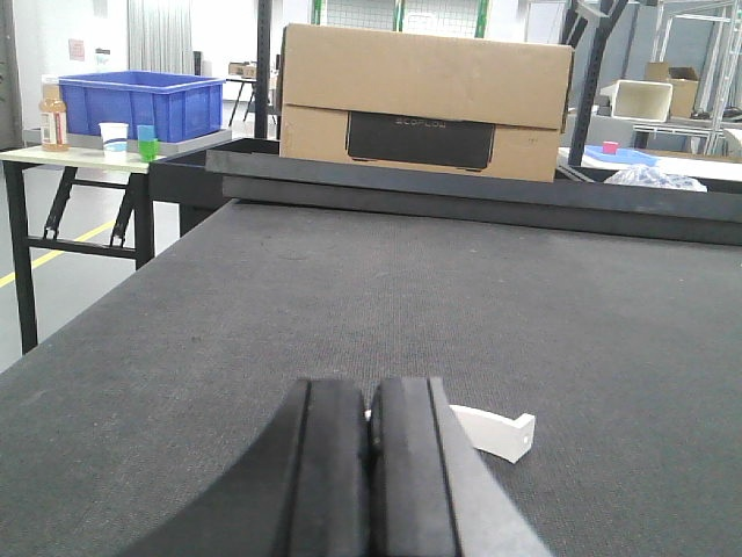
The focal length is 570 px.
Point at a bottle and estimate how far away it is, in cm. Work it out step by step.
Pixel: (53, 116)
Opposite edges: (51, 75), (55, 149)
Apparent size = sqrt((55 - 51)^2 + (149 - 75)^2) = 74 px
Physical size: about 18.1 cm
Distance = focal length * physical size / apparent size = 570 * 18.1 / 74 = 139.4 cm
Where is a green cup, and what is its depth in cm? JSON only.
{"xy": [147, 150], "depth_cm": 140.0}
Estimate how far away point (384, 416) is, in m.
0.096
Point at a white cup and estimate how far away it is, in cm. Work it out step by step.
Pixel: (114, 137)
Opposite edges: (114, 122), (114, 159)
Apparent size = 159 - 122 = 37 px
Physical size: about 9.1 cm
Distance = focal length * physical size / apparent size = 570 * 9.1 / 37 = 140.2 cm
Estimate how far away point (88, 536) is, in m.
0.299
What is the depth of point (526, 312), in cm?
61.3
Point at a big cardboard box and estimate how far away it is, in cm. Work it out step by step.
Pixel: (423, 99)
Opposite edges: (281, 91), (564, 114)
Apparent size = sqrt((564 - 281)^2 + (114 - 91)^2) = 284 px
Physical size: about 46.9 cm
Distance = focal length * physical size / apparent size = 570 * 46.9 / 284 = 94.1 cm
